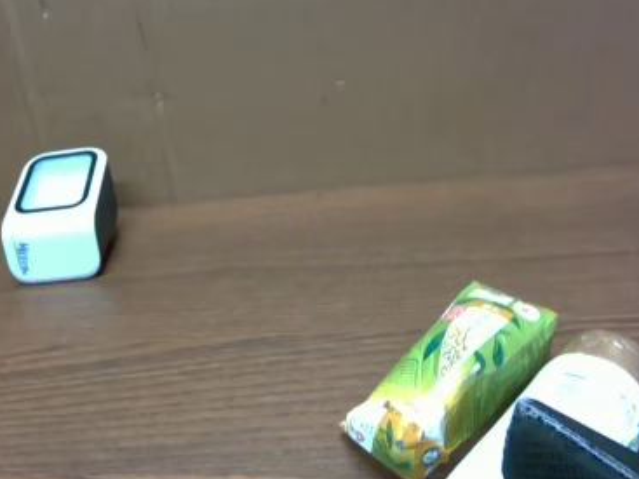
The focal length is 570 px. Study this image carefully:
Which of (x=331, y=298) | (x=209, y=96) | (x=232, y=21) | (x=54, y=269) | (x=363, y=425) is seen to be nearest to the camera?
(x=363, y=425)

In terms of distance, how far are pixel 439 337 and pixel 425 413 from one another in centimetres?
6.1

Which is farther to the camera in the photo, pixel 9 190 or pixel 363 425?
pixel 9 190

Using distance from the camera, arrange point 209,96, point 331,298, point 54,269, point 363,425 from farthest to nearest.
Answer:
point 209,96, point 54,269, point 331,298, point 363,425

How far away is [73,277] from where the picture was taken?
19.29 inches

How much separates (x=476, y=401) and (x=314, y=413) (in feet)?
0.304

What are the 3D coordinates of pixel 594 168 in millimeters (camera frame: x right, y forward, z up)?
(270, 610, 72)

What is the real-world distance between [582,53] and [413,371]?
0.393 metres

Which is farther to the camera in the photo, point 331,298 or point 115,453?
point 331,298

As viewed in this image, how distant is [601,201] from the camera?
21.56 inches

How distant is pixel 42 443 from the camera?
327 millimetres

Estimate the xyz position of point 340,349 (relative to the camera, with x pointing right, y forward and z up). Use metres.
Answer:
(0.012, 0.391, -0.074)

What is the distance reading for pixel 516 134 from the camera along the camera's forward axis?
595 mm

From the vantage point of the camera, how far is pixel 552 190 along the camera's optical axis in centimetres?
57.4

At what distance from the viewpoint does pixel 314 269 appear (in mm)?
481

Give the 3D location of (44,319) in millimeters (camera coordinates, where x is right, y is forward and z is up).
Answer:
(-227, 441, -67)

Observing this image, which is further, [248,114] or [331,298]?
[248,114]

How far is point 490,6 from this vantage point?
53.9cm

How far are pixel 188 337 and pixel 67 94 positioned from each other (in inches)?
13.13

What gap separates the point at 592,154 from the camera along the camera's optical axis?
1.986ft

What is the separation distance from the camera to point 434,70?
56.6 centimetres

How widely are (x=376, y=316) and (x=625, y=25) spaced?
363 millimetres

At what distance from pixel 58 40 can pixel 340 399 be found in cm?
46.2
